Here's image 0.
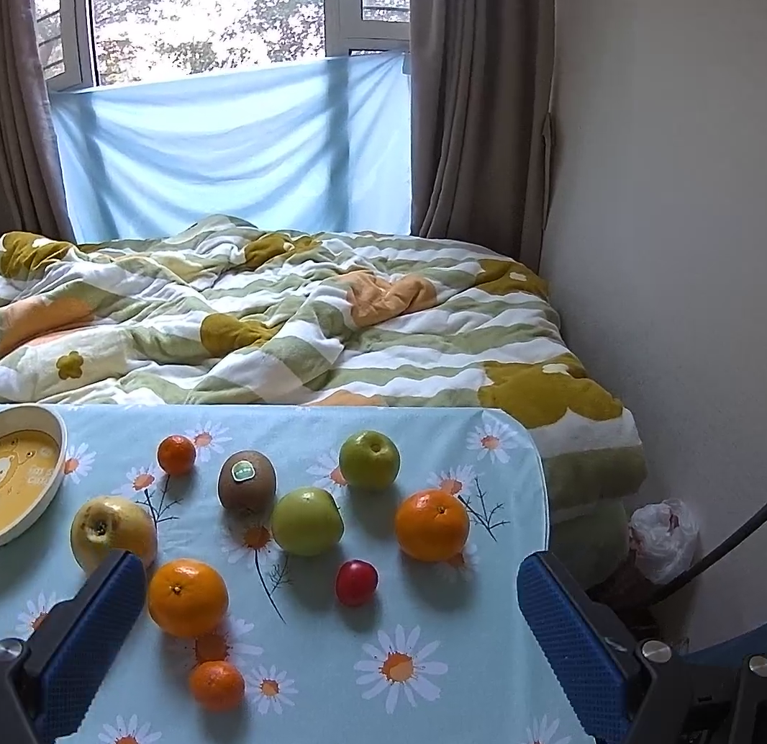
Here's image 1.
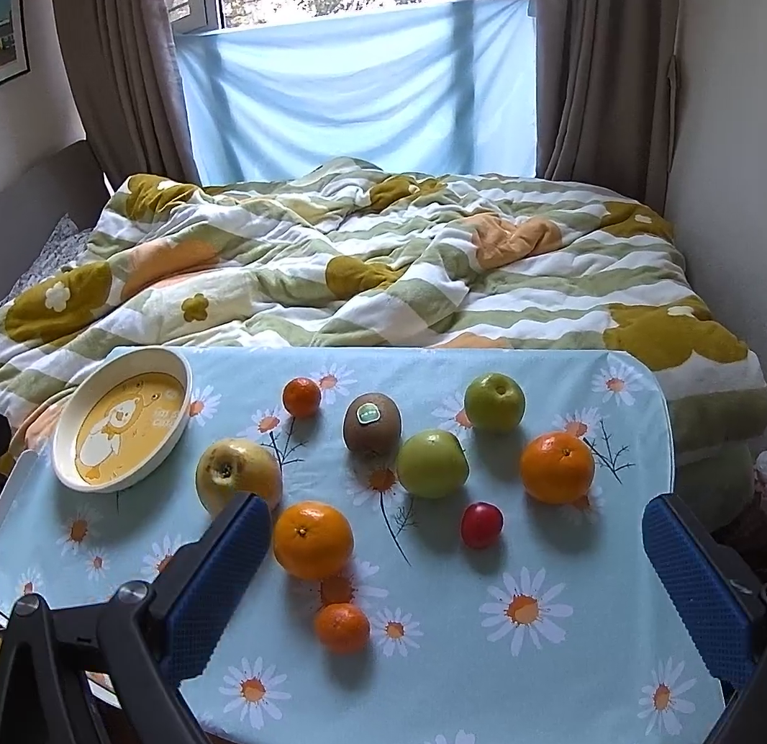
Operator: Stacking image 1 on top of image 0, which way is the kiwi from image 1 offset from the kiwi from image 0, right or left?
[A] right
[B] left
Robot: A
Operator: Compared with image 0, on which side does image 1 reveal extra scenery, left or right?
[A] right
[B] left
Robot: B
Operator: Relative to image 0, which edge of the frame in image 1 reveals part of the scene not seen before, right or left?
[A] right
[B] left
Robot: B
